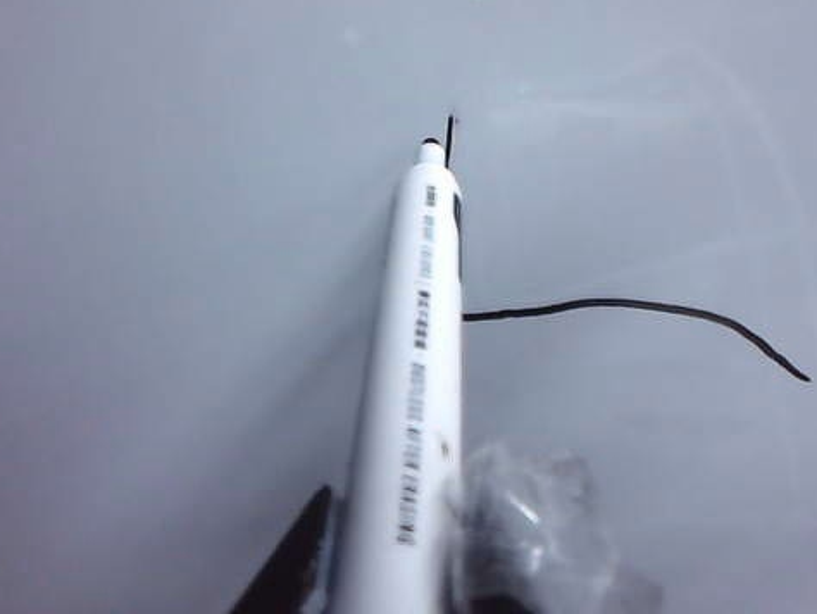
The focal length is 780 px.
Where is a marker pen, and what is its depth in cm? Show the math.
Location: (423, 356)
Endpoints: (367, 374), (461, 388)
Span in pixels = sqrt((461 - 367)**2 + (388 - 374)**2) = 95 px
True span ~ 1.3 cm
Distance from the camera = focal length * true span / span in pixels = 780 * 1.3 / 95 = 10.7 cm
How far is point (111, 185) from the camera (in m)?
0.22
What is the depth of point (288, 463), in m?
0.24
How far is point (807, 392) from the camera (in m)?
0.18
